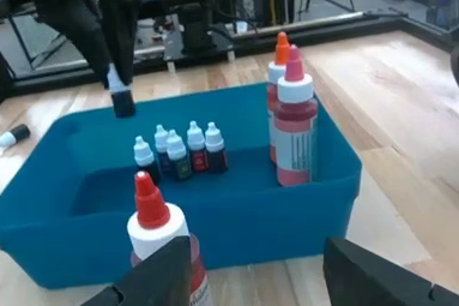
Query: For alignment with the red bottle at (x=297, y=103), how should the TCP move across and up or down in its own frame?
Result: Right: 4.8 cm, then up: 0.7 cm.
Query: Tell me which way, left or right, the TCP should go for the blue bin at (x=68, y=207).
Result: Left.
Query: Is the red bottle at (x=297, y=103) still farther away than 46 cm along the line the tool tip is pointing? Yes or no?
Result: No.
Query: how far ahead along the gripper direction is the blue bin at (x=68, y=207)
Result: About 24.1 cm.
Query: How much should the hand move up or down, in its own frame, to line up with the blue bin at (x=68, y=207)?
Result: Down: 9.5 cm.
